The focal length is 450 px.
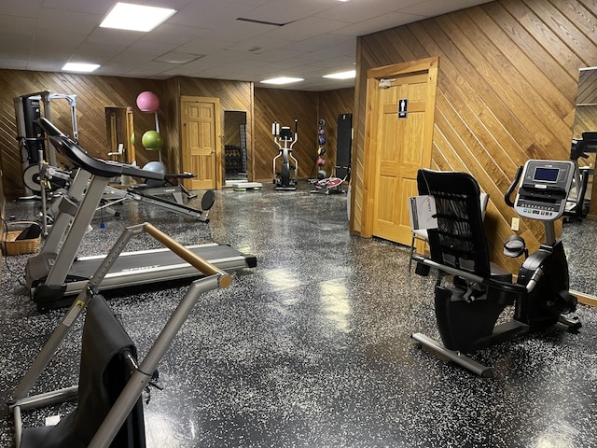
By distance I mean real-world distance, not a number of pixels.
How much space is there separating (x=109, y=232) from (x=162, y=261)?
2302 mm

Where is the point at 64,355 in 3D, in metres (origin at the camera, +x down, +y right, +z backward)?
(0.79, -1.42, -2.74)

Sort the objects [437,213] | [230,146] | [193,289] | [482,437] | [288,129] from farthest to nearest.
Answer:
[230,146] > [288,129] > [437,213] > [482,437] > [193,289]

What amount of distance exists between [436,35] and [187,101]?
6.99 meters

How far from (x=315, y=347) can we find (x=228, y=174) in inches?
484

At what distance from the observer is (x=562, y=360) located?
278 centimetres

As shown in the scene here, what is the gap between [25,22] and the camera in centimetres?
540

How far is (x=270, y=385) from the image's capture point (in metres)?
2.45

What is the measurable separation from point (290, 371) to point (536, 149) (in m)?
2.96

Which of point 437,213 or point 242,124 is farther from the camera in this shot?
point 242,124

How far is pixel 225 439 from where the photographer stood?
2006 millimetres

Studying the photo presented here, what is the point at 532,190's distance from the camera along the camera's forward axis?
3105mm

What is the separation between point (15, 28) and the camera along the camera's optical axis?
5691mm

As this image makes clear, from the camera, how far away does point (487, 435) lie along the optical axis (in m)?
2.06

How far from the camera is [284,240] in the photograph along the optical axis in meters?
5.89

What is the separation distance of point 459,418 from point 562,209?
158 cm

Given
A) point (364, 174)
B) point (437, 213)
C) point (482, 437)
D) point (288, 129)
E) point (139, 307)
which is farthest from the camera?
point (288, 129)

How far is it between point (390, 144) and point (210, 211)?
3.62 meters

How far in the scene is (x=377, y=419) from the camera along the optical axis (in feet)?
7.11

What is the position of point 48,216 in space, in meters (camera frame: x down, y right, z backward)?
(-0.11, -3.57, -6.43)

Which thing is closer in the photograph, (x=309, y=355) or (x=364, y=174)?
(x=309, y=355)

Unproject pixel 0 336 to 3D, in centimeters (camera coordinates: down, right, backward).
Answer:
(74, -197, -299)

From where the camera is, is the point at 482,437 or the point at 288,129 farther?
the point at 288,129
